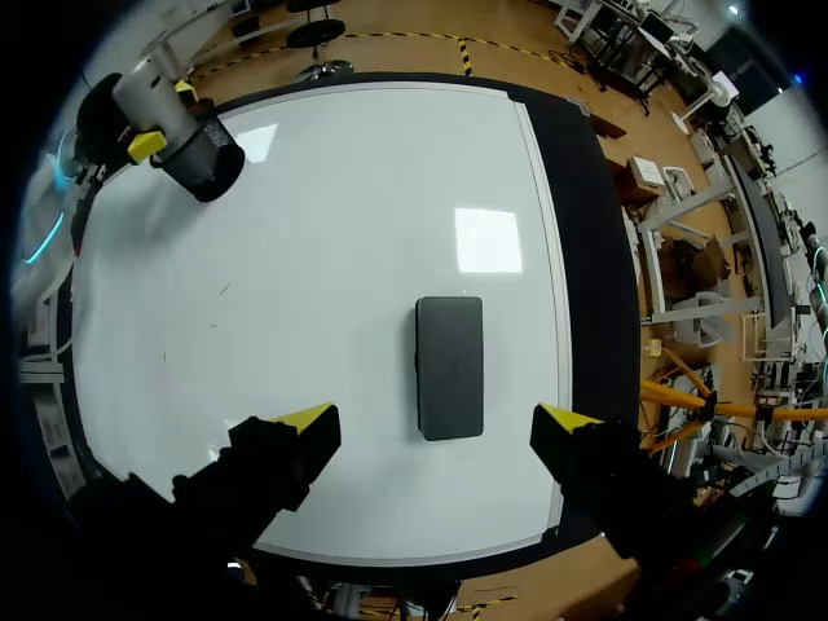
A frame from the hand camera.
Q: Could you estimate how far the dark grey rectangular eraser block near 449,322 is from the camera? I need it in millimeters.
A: 192 mm.
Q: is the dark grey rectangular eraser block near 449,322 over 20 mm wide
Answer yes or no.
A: yes
